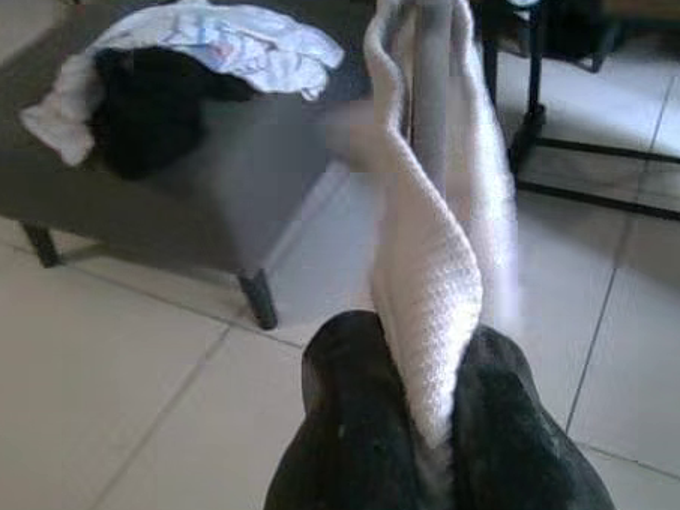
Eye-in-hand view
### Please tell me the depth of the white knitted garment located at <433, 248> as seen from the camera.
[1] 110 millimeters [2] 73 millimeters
[2]

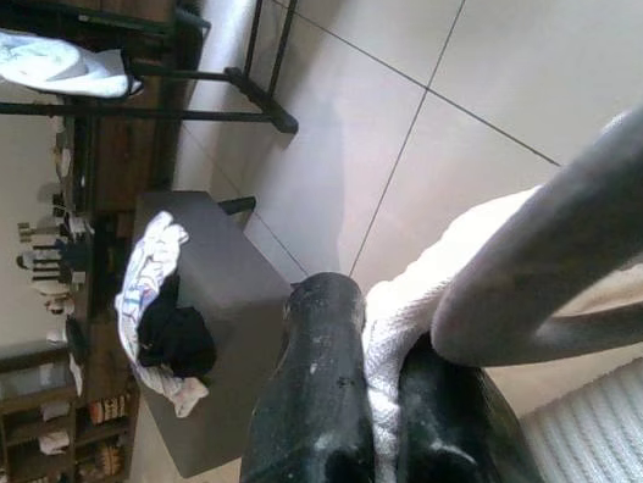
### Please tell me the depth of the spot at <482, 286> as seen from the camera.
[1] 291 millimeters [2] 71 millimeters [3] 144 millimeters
[2]

